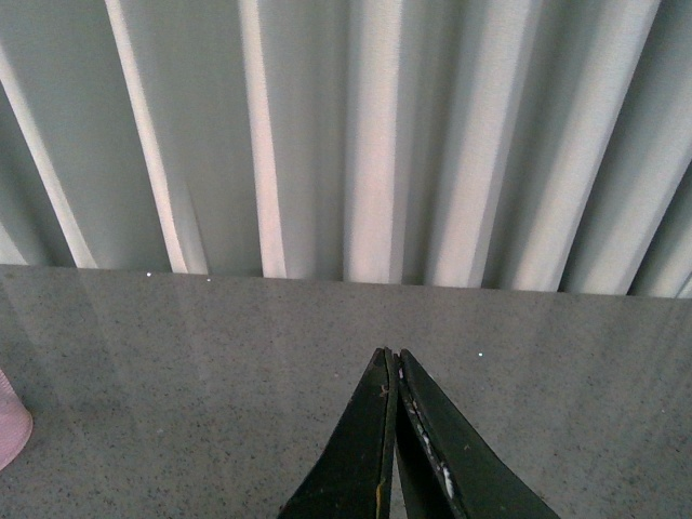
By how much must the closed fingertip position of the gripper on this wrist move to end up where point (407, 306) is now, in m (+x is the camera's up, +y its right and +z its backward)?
(-0.029, 0.067, -0.430)

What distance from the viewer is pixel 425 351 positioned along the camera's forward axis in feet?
1.509

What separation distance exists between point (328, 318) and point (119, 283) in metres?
0.280

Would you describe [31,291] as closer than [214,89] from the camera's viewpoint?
No

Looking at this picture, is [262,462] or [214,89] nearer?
[262,462]

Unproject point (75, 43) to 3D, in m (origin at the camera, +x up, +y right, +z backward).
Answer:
(0.231, -0.283, -0.444)

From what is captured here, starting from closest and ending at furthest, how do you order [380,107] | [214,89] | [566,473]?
[566,473] → [380,107] → [214,89]

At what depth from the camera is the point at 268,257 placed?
1.845ft

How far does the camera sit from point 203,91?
0.476 m

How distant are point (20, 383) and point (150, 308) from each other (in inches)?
5.68

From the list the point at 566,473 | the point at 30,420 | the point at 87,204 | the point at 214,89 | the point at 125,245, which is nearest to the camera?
the point at 566,473

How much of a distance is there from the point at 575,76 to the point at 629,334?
29.3 centimetres

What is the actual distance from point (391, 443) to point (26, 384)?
470 millimetres

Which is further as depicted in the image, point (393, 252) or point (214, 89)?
point (393, 252)

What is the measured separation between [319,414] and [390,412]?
327 millimetres

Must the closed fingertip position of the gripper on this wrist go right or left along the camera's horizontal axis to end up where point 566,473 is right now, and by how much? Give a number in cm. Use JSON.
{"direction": "right", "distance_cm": 16.7}

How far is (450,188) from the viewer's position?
501 millimetres

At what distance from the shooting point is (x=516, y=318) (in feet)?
1.684

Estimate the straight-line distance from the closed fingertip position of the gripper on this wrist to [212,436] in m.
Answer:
0.315

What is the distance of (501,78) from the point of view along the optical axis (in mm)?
417

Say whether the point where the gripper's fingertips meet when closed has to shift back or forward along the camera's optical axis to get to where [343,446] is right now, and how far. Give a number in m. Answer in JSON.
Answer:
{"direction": "back", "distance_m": 0.032}

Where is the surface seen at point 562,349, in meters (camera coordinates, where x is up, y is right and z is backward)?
(-0.093, 0.236, -0.466)

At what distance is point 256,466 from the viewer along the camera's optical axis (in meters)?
0.340

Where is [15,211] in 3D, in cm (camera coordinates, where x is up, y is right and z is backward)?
(7.0, -43.3, -55.8)

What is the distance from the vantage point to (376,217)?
51.7 cm

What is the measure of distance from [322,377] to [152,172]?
0.301 metres

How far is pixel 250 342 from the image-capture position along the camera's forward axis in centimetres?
46.7
